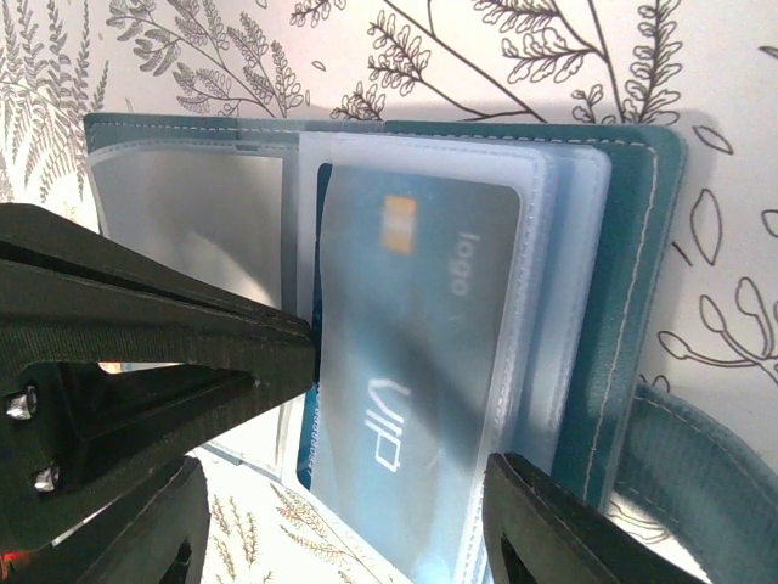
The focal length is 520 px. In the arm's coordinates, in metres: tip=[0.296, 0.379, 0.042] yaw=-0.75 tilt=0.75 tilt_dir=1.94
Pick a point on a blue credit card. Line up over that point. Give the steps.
Blue credit card: pixel (416, 234)
Going straight down, the gripper lands at: (410, 449)
Gap right in the image ≈ 0.002 m
Gap up in the image ≈ 0.044 m
Image right, in the arm's axes = (cos(yaw), sin(yaw)) = (cos(-0.75), sin(-0.75)) = (0.732, -0.682)
Image up, in the arm's axes = (-sin(yaw), cos(yaw)) = (0.682, 0.732)
Move = gap right × image right + gap up × image up = 0.002 × (0.732, -0.682) + 0.044 × (0.682, 0.732) = (0.031, 0.031) m
New position = tip + move = (0.296, 0.379) + (0.031, 0.031) = (0.327, 0.410) m
Distance to move = √(0.031² + 0.031²) = 0.044 m
Lined up to begin with (within 0.02 m)? 0.044 ≥ 0.02, so no
